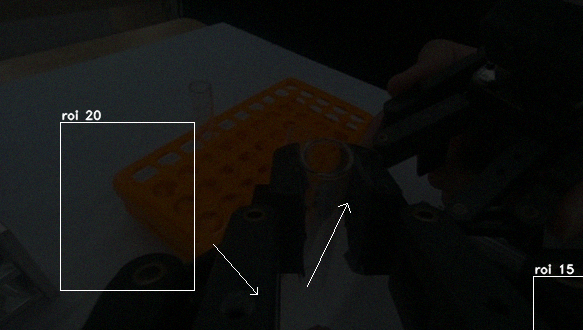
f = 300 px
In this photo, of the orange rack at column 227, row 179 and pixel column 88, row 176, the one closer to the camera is the orange rack at column 227, row 179.
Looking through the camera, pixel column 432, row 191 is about 33.3 cm away.
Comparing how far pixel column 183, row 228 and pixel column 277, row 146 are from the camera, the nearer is pixel column 183, row 228.
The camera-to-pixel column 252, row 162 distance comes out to 25.5 cm.
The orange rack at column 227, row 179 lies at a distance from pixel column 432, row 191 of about 23.0 cm.
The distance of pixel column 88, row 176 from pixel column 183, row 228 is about 14.4 cm.
